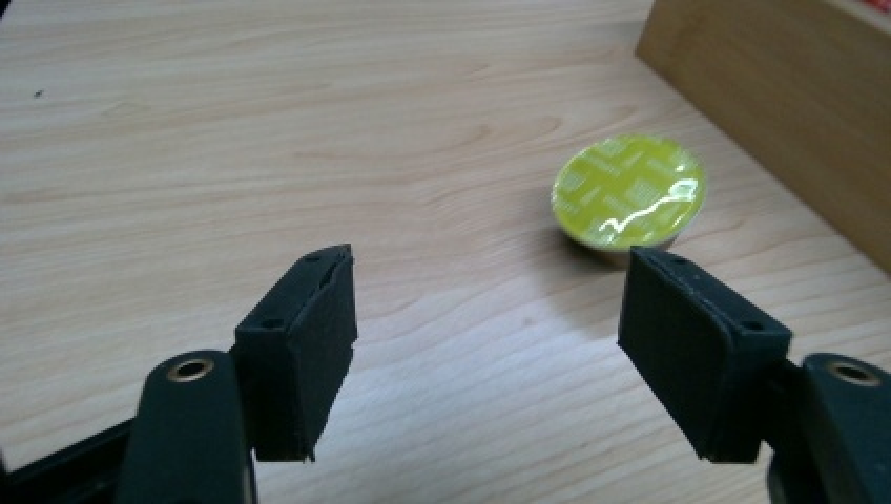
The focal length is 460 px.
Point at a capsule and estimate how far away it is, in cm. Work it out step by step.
Location: (629, 194)
Edges: (578, 151), (675, 235)
Size in pixels = √((675 - 578)² + (235 - 151)²) = 128 px
True size ≈ 5.0 cm
Depth = focal length · true size / size in pixels = 460 · 5.0 / 128 = 18.0 cm
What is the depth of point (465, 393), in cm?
15.3
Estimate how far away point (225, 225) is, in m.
0.190
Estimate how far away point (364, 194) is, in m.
0.207
